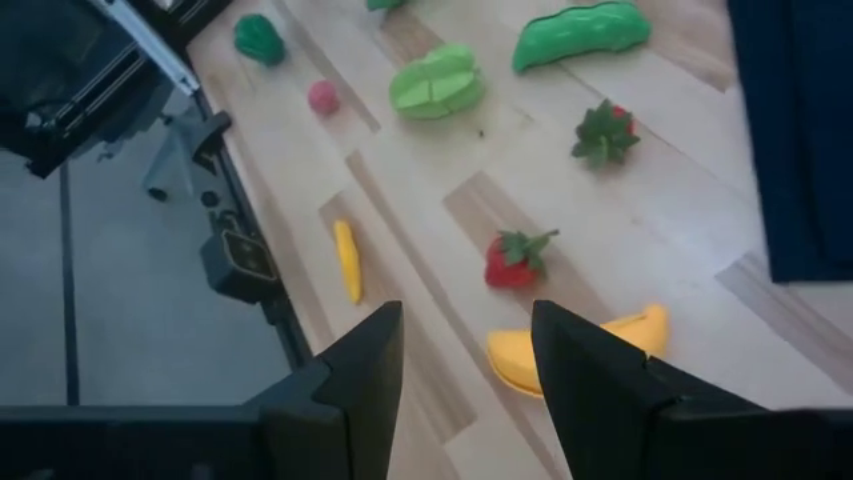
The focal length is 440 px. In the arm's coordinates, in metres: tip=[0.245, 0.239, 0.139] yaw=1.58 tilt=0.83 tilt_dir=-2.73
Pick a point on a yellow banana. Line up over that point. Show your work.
Yellow banana: at (513, 356)
Going straight down, the gripper lands at: (560, 374)
Gap right in the image ≈ -0.020 m
Gap up in the image ≈ 0.008 m
Image right, in the arm's axes = (cos(yaw), sin(yaw)) = (cos(1.58), sin(1.58)) = (-0.009, 1.000)
Image up, in the arm's axes = (-sin(yaw), cos(yaw)) = (-1.000, -0.009)
Move = gap right * image right + gap up * image up = -0.020 * (-0.009, 1.000) + 0.008 * (-1.000, -0.009) = (-0.008, -0.020) m
Target = tip + move = (0.245, 0.239) + (-0.008, -0.020) = (0.237, 0.219) m
Length of the move = sqrt((-0.008)^2 + (-0.020)^2) = 0.022 m
Lined up before moving (within 0.02 m)? 0.022 >= 0.02, so no
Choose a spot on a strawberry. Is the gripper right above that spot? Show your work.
Strawberry: at (517, 259)
Going straight down, the gripper lands at: (560, 374)
Gap right in the image ≈ -0.012 m
Gap up in the image ≈ 0.061 m
Image right, in the arm's axes = (cos(yaw), sin(yaw)) = (cos(1.58), sin(1.58)) = (-0.009, 1.000)
Image up, in the arm's axes = (-sin(yaw), cos(yaw)) = (-1.000, -0.009)
Move = gap right * image right + gap up * image up = -0.012 * (-0.009, 1.000) + 0.061 * (-1.000, -0.009) = (-0.061, -0.013) m
Target = tip + move = (0.245, 0.239) + (-0.061, -0.013) = (0.184, 0.226) m
Length of the move = sqrt((-0.061)^2 + (-0.013)^2) = 0.062 m
Lined up (within 0.02 m)? 0.062 >= 0.02, so no
